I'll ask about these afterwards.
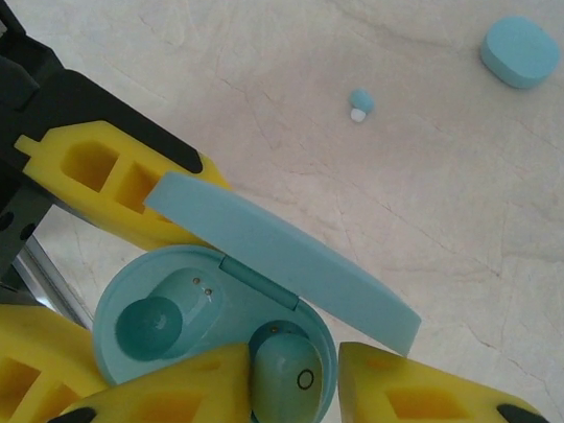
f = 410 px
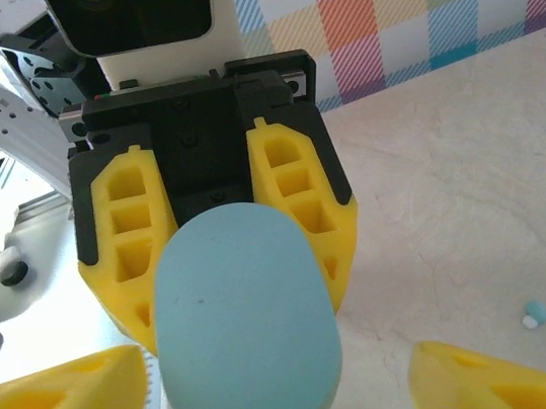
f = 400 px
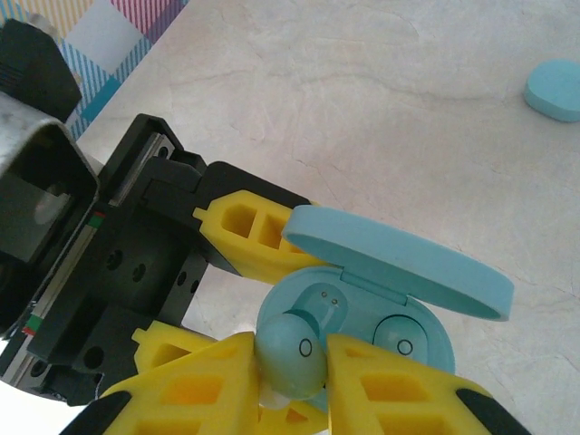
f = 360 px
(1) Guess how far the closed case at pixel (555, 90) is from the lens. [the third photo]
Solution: Around 30.1 cm.
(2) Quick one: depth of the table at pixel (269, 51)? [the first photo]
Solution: Around 37.6 cm.
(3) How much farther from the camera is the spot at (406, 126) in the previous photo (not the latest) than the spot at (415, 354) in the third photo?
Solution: 52.2 cm.
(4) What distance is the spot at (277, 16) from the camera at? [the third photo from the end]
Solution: Around 38.1 cm.
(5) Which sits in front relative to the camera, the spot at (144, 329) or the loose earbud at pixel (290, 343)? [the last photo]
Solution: The loose earbud at pixel (290, 343).
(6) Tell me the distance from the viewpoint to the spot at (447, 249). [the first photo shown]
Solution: Around 32.6 cm.
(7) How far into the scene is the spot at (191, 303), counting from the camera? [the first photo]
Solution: Around 9.7 cm.
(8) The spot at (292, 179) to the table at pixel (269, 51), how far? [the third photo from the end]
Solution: Around 12.3 cm.
